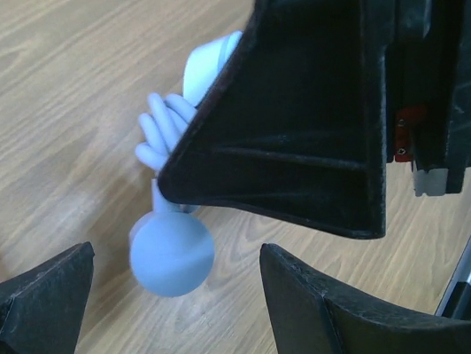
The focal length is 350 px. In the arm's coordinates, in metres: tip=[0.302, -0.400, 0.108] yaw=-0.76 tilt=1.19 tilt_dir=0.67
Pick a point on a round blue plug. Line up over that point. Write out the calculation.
Round blue plug: pixel (172, 256)
Spot straight below the gripper: (176, 249)
Offset right in the picture: about -0.003 m
Offset up in the picture: about -0.004 m
Picture right, in the arm's axes = (cos(yaw), sin(yaw)) = (cos(-0.76), sin(-0.76)) = (0.725, -0.689)
Picture up, in the arm's axes = (-sin(yaw), cos(yaw)) = (0.689, 0.725)
Move = offset right * picture right + offset up * picture up = -0.003 * (0.725, -0.689) + (-0.004) * (0.689, 0.725) = (-0.005, -0.001) m
Target = tip + move = (0.302, -0.400) + (-0.005, -0.001) = (0.297, -0.401) m
Distance to move = sqrt((-0.005)^2 + (-0.001)^2) = 0.005 m
Lined up already (within 0.02 m)? 0.005 < 0.02, so yes
